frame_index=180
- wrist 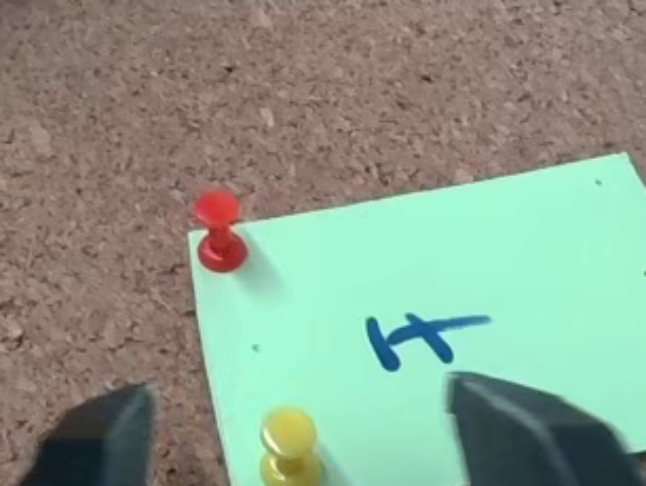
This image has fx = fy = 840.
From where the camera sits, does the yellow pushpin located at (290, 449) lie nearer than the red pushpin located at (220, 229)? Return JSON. {"answer": true}
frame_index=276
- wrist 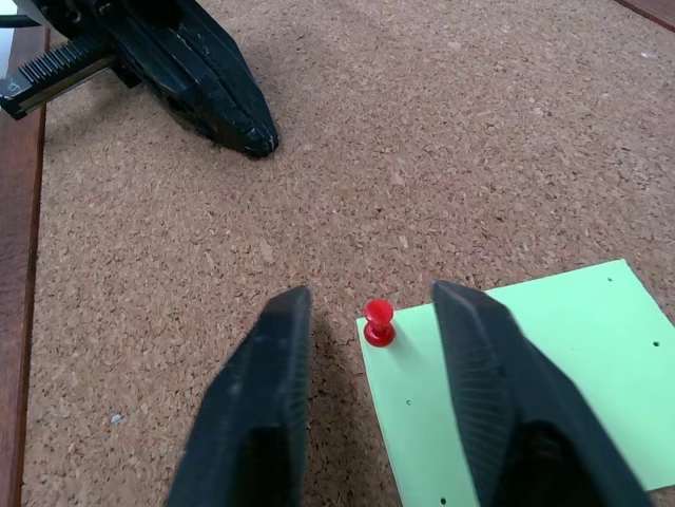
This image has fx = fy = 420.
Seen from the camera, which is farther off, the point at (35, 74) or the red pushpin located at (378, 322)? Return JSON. {"answer": "point at (35, 74)"}
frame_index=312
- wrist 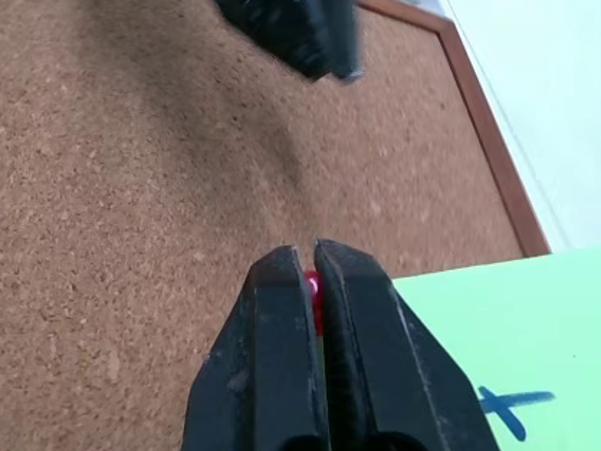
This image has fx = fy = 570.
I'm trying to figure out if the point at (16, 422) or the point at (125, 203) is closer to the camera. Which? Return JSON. {"answer": "point at (16, 422)"}
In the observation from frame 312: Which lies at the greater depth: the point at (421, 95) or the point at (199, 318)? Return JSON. {"answer": "point at (421, 95)"}
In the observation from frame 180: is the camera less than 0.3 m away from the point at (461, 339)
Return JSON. {"answer": true}
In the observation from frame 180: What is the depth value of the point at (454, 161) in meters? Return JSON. {"answer_m": 0.147}
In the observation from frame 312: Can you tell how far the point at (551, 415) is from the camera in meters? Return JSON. {"answer_m": 0.113}
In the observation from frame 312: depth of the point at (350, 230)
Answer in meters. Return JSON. {"answer_m": 0.227}
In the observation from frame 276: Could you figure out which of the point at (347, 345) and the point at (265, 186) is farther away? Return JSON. {"answer": "point at (265, 186)"}
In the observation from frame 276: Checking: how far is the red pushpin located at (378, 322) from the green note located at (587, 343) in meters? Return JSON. {"answer_m": 0.052}
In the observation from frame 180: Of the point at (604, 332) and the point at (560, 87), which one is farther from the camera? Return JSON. {"answer": "point at (560, 87)"}
